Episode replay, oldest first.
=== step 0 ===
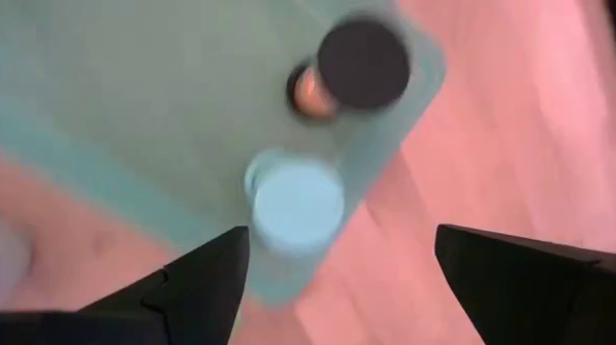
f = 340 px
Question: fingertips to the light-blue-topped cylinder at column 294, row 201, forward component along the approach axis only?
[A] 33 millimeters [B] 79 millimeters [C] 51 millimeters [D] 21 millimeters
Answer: C

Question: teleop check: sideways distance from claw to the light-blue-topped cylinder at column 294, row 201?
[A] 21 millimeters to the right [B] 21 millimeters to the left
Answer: B

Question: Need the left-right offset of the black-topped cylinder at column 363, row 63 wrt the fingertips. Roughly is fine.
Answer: 12 millimeters to the right

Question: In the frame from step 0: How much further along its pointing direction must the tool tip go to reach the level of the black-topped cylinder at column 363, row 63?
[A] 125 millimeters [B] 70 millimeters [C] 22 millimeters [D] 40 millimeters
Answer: B

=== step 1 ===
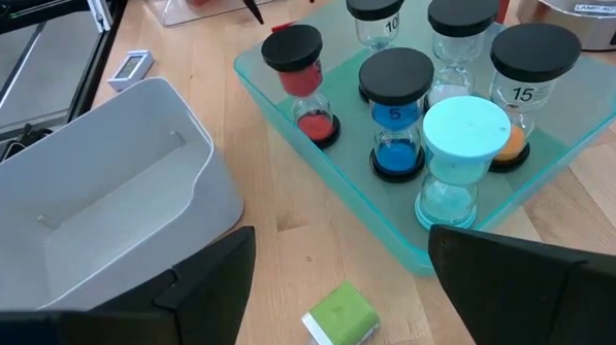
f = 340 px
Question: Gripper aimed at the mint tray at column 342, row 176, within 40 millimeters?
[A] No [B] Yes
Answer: B

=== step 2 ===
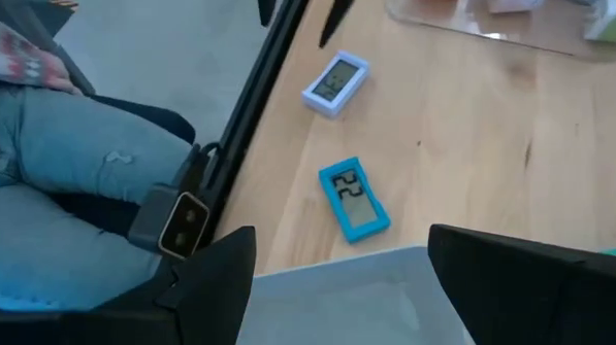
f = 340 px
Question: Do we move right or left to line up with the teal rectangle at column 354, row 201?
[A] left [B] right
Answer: B

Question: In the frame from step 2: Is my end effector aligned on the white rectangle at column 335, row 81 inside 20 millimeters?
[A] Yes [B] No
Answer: B

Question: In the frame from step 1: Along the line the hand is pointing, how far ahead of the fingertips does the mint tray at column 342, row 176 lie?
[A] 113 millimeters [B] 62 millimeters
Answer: A

